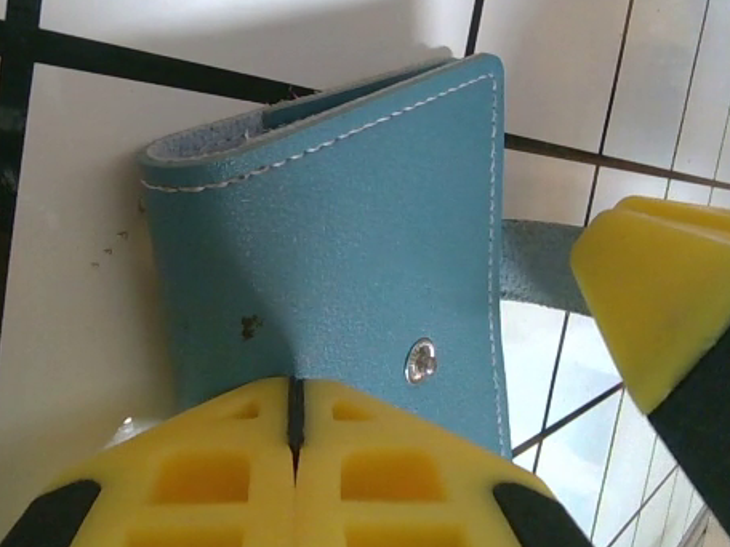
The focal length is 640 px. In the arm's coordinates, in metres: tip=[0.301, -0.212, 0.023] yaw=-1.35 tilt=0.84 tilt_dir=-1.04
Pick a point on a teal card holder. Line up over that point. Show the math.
Teal card holder: pixel (354, 226)
Spot straight below the gripper: (224, 372)
Offset right in the picture ≈ 0.010 m
Offset up in the picture ≈ 0.026 m
Picture right, in the arm's axes = (cos(yaw), sin(yaw)) = (cos(-1.35), sin(-1.35)) = (0.219, -0.976)
Picture up, in the arm's axes = (-sin(yaw), cos(yaw)) = (0.976, 0.219)
Move = offset right × picture right + offset up × picture up = 0.010 × (0.219, -0.976) + 0.026 × (0.976, 0.219) = (0.028, -0.004) m
Target = tip + move = (0.301, -0.212) + (0.028, -0.004) = (0.329, -0.216) m
Length of the move = √(0.028² + (-0.004)²) = 0.028 m
Lined up to begin with (within 0.02 m)? 0.028 ≥ 0.02, so no
